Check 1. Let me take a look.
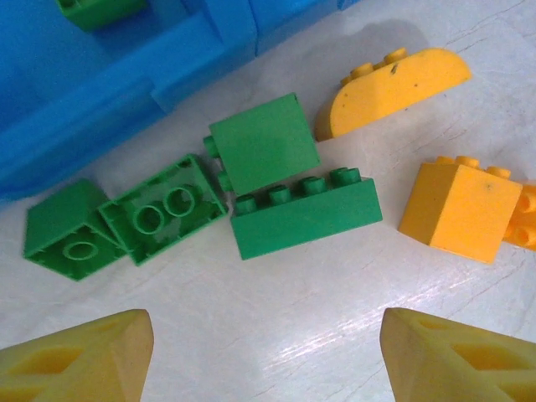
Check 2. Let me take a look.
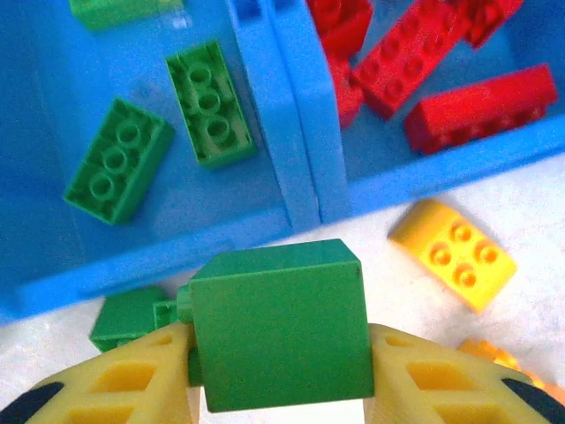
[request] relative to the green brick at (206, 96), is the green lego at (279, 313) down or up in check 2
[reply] Down.
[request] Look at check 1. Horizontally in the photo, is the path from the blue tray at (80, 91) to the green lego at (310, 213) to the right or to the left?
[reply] Right.
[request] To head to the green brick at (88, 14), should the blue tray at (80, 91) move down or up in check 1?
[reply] Up.
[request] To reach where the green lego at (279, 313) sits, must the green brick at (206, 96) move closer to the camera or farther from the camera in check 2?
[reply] Closer.
